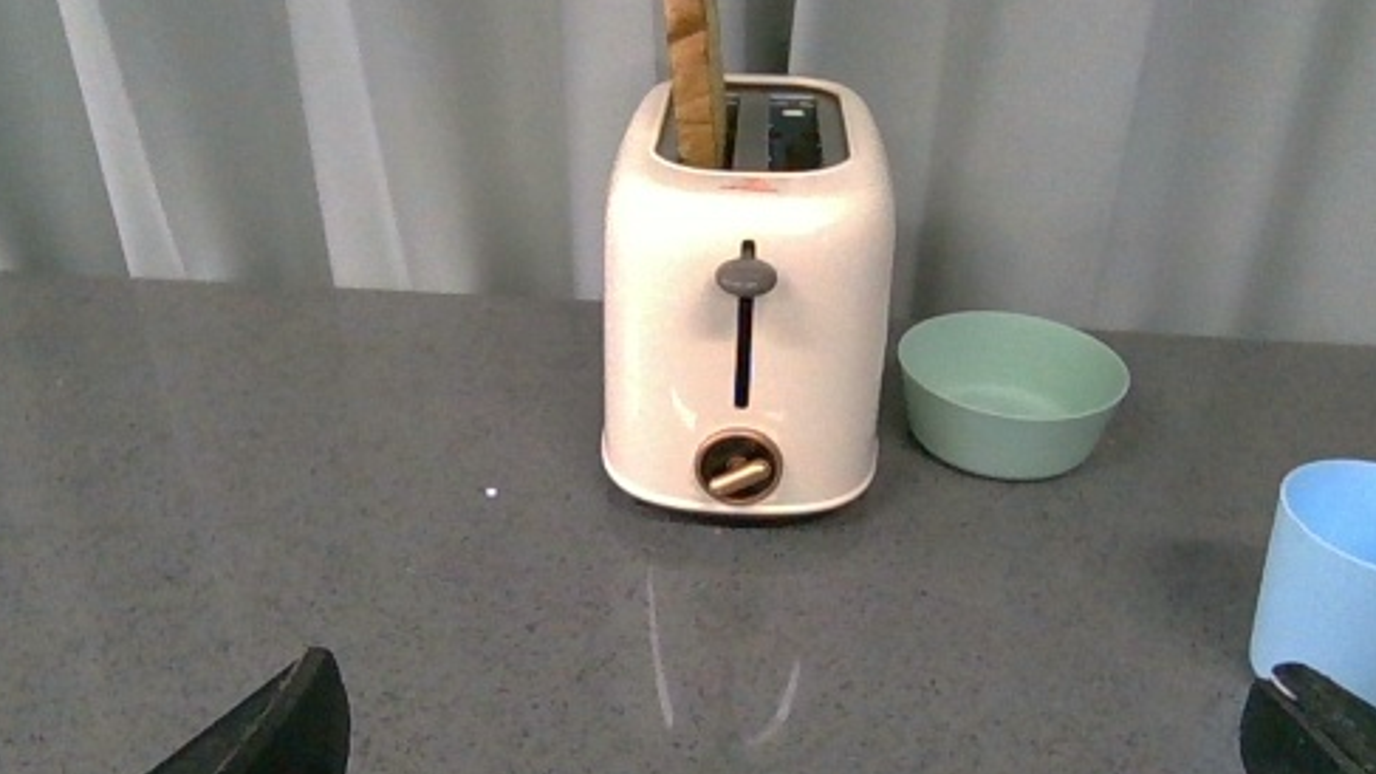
For a 30 cm opening, is the green bowl narrow enough? Reply YES or NO.
YES
Would you mind estimating how wide the toaster is in centimeters?
roughly 12.2 cm
The toaster is how far from the camera in centimeters?
roughly 45.1 cm
What depth would a depth sensor at the camera report for the green bowl in centimeters?
roughly 65.2 cm
Give the 3D distance separating the toaster located at (752, 266) and the green bowl located at (1015, 394). Measure in centimeters.
roughly 26.2 cm
